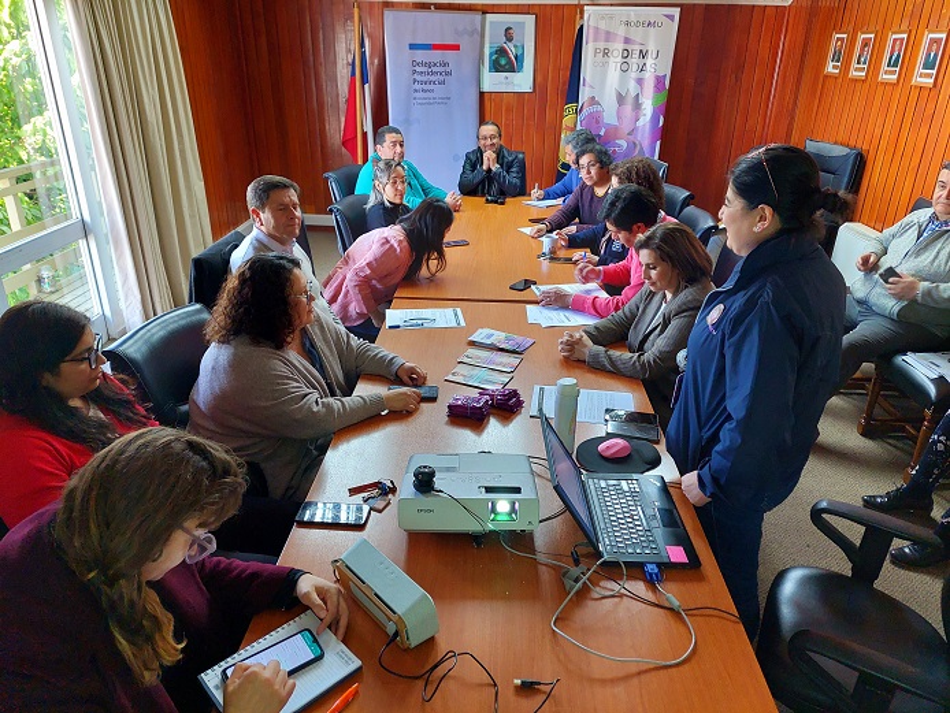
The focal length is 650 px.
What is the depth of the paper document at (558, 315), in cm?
272.5
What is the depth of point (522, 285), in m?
3.088
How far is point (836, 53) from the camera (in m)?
5.047
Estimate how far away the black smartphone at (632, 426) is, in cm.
190.1
